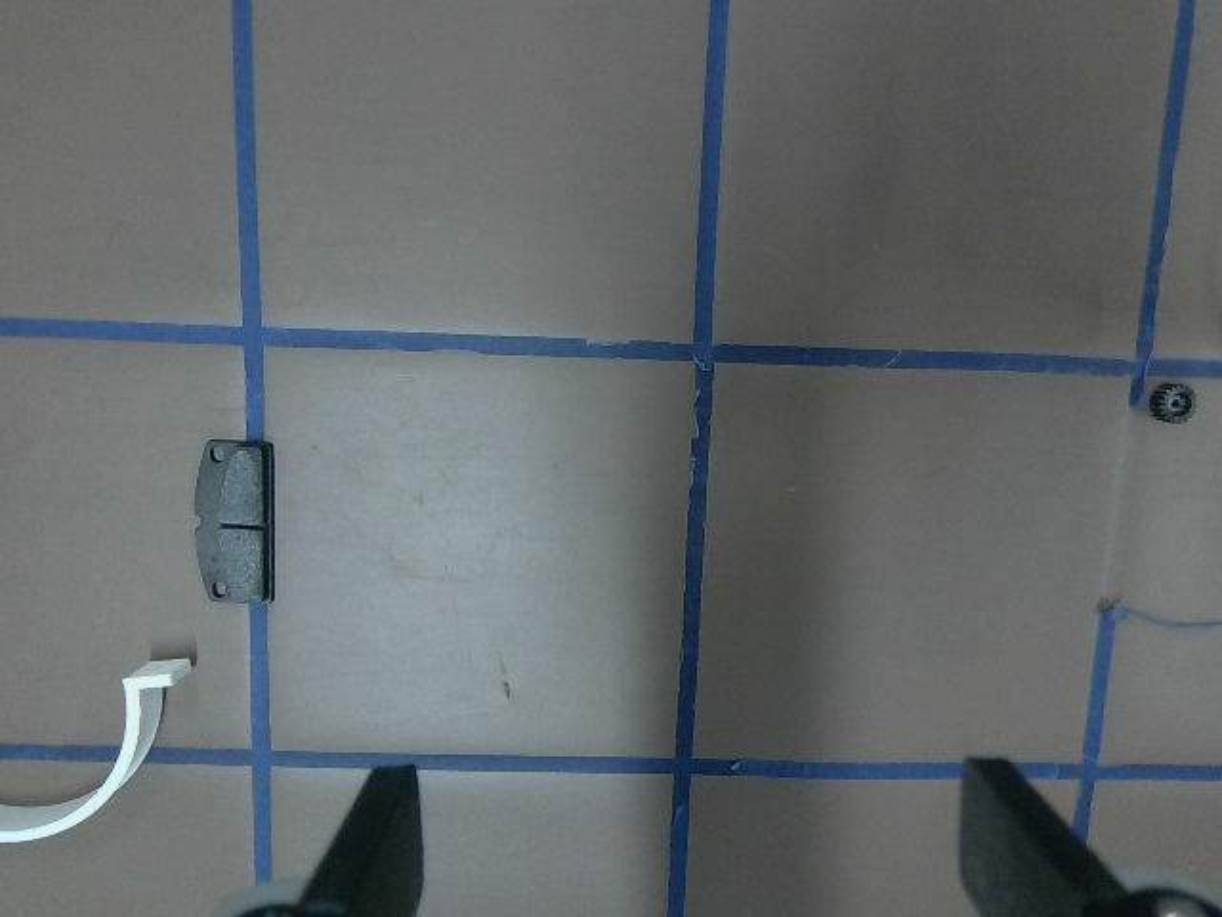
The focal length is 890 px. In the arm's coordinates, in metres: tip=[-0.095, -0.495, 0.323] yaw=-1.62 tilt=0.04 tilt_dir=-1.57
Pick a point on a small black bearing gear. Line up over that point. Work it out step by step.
Small black bearing gear: pixel (1173, 402)
Where the gripper would land: (619, 500)
Gap right in the picture ≈ 0.305 m
Gap up in the picture ≈ 0.048 m
Picture right, in the arm's axes = (cos(yaw), sin(yaw)) = (cos(-1.62), sin(-1.62)) = (-0.049, -0.999)
Picture up, in the arm's axes = (-sin(yaw), cos(yaw)) = (0.999, -0.049)
Move = gap right × picture right + gap up × picture up = 0.305 × (-0.049, -0.999) + 0.048 × (0.999, -0.049) = (0.033, -0.307) m
Target = tip + move = (-0.095, -0.495) + (0.033, -0.307) = (-0.062, -0.802) m
Length of the move = √(0.033² + (-0.307)²) = 0.309 m
Lined up before the move (within 0.02 m)? 0.309 ≥ 0.02, so no
